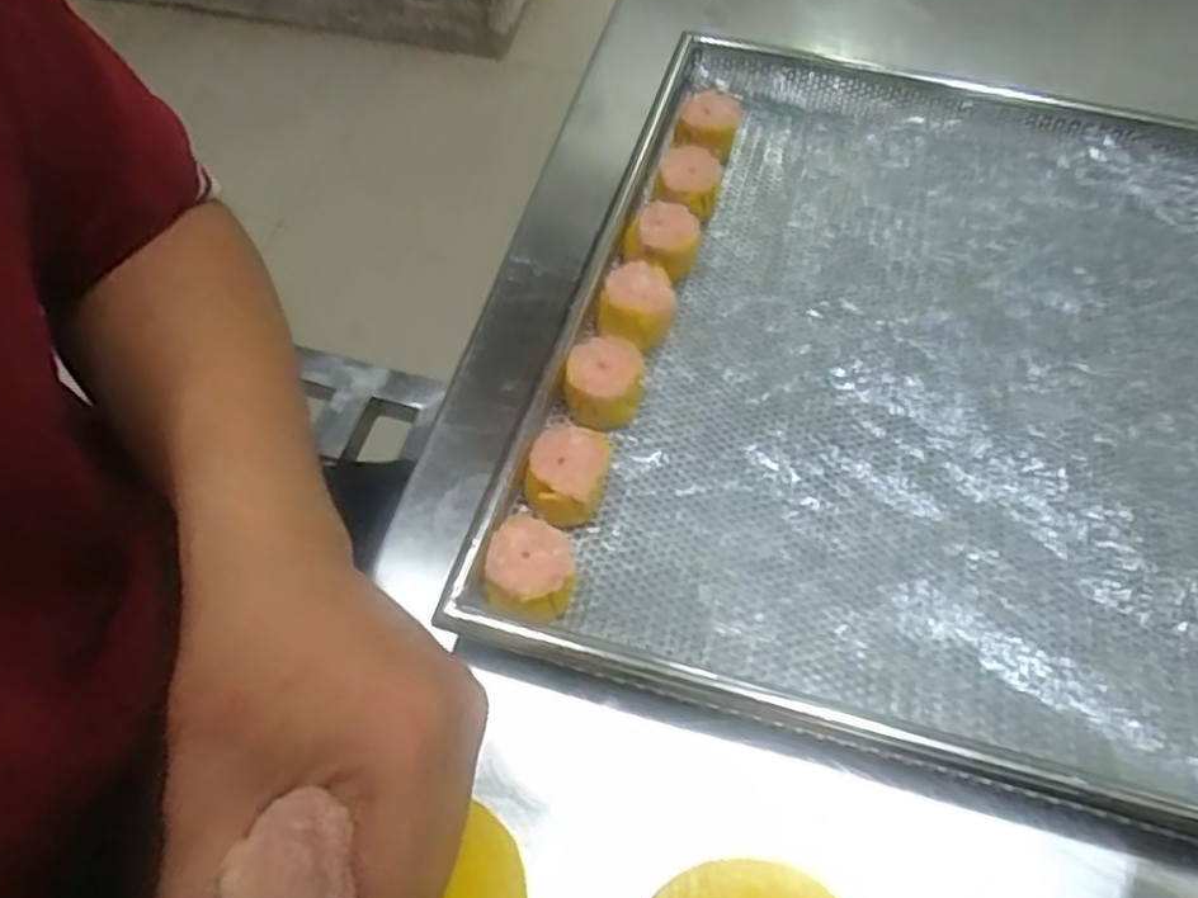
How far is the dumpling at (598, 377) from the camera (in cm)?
39.7
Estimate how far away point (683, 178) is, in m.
0.461
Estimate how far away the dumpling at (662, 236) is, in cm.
45.1
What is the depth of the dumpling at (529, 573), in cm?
34.1
